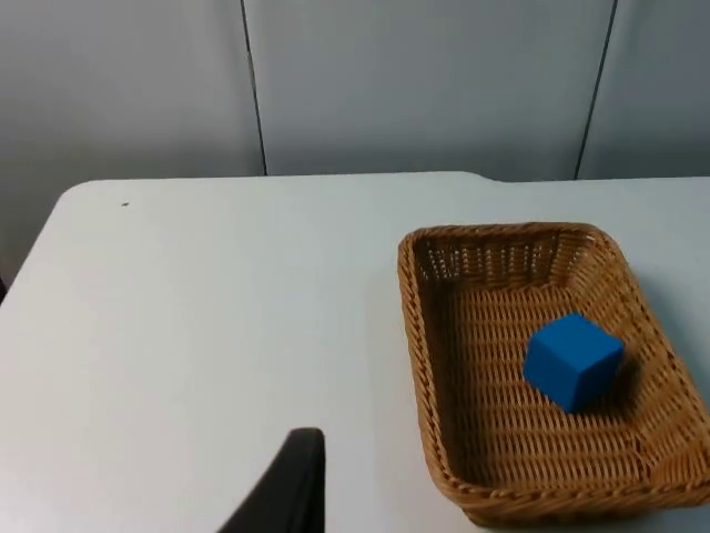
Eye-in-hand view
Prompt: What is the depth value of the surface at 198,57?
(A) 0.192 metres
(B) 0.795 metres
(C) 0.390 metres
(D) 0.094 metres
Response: B

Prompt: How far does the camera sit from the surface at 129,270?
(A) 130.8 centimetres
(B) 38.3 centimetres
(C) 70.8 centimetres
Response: C

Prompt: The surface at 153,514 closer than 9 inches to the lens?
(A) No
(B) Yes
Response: A

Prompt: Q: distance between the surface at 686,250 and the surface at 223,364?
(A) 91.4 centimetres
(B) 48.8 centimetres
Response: B

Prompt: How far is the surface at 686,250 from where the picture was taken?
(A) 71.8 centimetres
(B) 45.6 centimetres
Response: A

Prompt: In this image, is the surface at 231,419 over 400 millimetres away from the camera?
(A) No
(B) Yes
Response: B

